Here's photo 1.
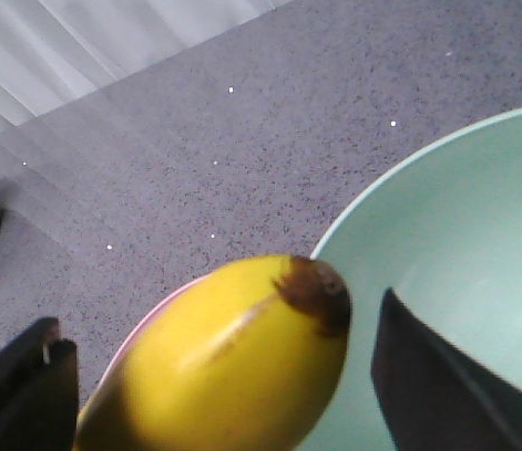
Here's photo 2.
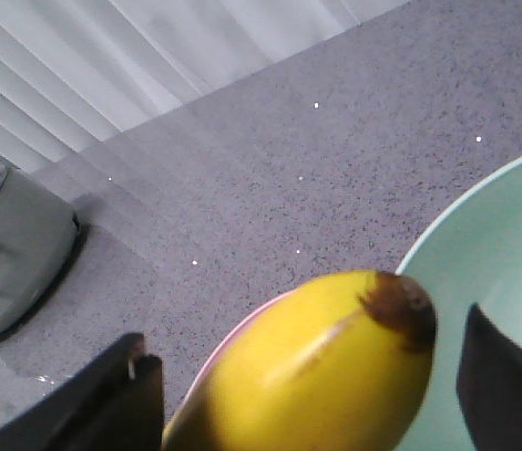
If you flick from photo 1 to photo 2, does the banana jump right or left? right
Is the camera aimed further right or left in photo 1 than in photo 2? right
